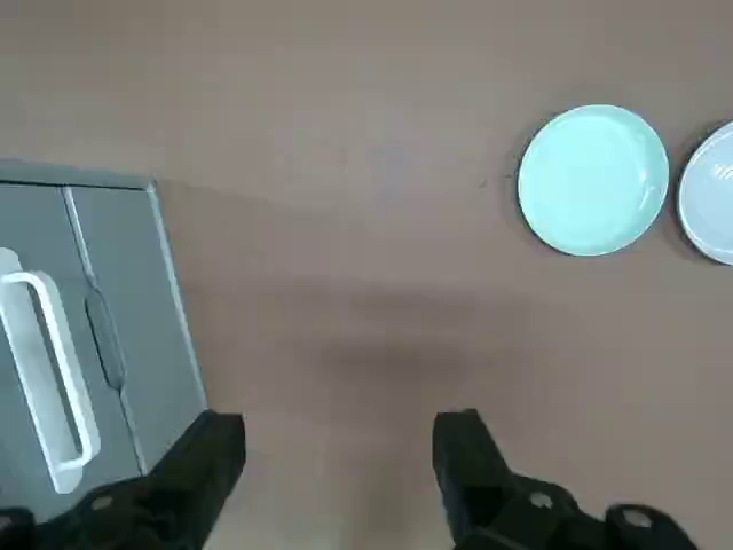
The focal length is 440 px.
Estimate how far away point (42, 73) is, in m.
0.563
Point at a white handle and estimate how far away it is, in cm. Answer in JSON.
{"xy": [67, 461], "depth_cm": 36.1}
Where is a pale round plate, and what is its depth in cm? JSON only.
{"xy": [593, 171], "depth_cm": 55.9}
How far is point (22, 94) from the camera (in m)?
0.568
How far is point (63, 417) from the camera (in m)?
0.367
